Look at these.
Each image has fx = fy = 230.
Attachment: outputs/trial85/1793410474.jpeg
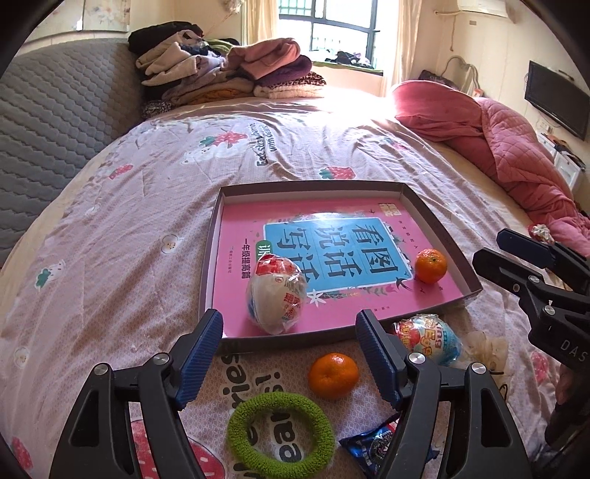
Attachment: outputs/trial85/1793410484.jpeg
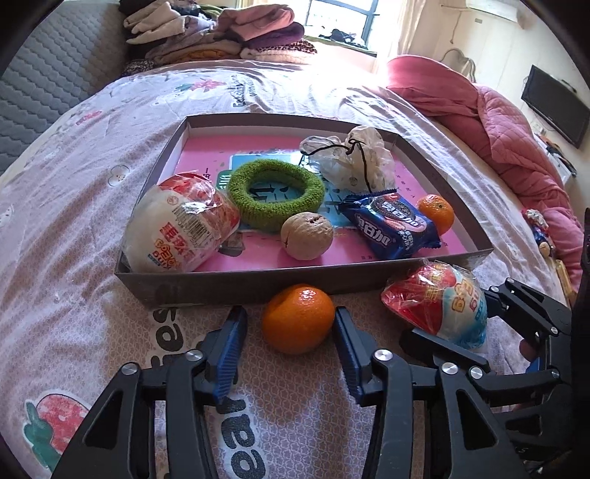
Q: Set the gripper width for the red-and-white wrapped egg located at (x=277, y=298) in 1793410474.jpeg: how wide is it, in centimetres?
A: 4.7
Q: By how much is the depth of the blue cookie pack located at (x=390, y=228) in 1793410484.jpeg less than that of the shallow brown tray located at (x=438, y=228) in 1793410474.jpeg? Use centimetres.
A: 12.7
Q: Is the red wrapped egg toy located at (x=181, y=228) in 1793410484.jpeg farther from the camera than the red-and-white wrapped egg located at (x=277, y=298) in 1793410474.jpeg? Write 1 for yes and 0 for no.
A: 0
